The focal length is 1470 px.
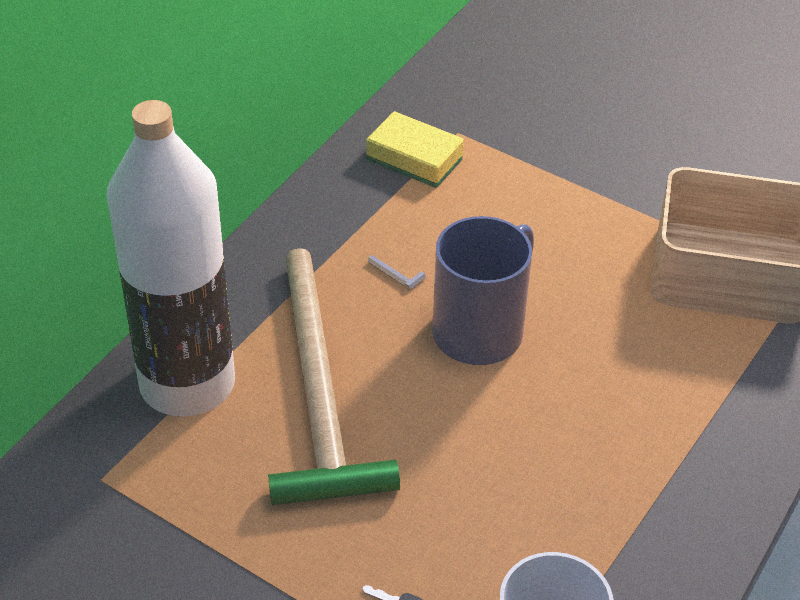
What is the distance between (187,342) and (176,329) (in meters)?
0.019

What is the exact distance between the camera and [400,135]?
155.6cm

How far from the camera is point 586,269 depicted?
57.54 inches

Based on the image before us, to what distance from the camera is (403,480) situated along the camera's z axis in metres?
1.276

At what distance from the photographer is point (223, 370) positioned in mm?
1310

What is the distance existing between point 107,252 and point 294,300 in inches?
14.20

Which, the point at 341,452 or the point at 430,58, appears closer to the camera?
the point at 341,452

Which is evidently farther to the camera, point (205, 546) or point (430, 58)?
point (430, 58)

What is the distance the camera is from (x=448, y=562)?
1.217 meters

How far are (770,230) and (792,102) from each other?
9.25 inches

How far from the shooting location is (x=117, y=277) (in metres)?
1.708

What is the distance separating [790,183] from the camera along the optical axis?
56.84 inches

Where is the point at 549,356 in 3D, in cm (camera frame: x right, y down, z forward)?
(14.0, 5.3, 138.0)

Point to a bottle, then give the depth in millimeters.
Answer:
(172,268), 1190 millimeters

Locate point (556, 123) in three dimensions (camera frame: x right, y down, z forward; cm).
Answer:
(17.2, -19.5, 162.3)

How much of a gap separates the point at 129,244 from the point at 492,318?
340 millimetres

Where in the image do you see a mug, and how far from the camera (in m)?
[481,306], 1.314 m

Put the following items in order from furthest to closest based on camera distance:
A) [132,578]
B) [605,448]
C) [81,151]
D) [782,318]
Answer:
[81,151], [782,318], [605,448], [132,578]

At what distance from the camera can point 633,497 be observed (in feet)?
4.157
